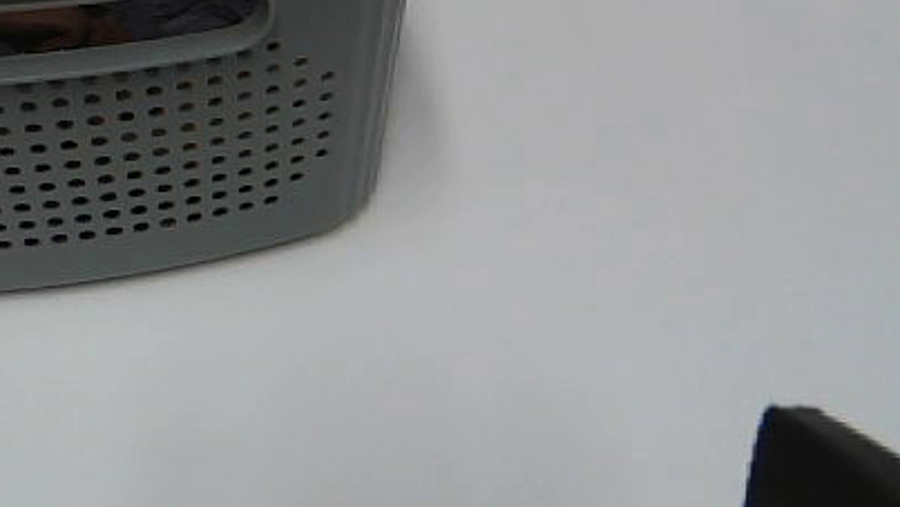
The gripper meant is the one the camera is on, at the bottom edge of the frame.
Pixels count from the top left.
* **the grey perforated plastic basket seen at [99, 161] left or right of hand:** left
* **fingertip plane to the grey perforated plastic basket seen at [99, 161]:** 10.5 in
